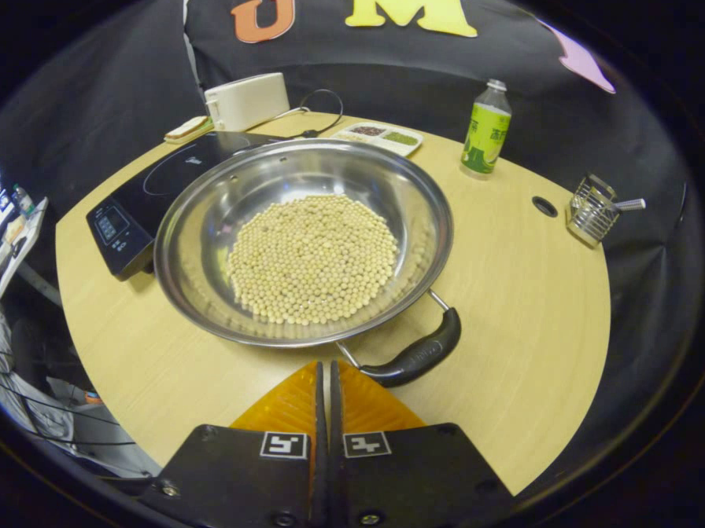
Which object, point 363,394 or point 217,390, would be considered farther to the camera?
point 217,390

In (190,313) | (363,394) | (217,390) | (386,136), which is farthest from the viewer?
(386,136)

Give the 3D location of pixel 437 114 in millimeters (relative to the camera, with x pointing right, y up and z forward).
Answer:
(250, 465, 550)

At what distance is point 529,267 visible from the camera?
0.870 feet

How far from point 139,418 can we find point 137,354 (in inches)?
3.39

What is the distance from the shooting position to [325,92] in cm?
62.4

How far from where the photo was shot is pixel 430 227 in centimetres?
22.7

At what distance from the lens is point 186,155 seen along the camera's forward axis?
35.3cm

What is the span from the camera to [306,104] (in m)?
0.687

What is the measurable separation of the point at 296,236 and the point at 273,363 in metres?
0.151

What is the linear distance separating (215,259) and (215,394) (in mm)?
156

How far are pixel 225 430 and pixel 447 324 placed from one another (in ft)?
0.487

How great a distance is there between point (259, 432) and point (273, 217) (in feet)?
0.856

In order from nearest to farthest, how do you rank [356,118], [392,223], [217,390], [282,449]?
[282,449]
[217,390]
[392,223]
[356,118]

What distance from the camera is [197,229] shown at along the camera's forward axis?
231 mm

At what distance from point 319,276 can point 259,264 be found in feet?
0.214

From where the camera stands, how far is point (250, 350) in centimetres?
20.6

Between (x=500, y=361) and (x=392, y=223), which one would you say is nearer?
(x=500, y=361)

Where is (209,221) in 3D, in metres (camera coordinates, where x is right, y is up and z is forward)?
(-0.159, 0.055, 0.246)

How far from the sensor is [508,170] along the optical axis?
427 mm

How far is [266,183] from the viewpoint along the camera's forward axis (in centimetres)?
28.6

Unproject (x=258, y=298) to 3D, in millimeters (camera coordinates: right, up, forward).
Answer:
(-87, -37, 221)
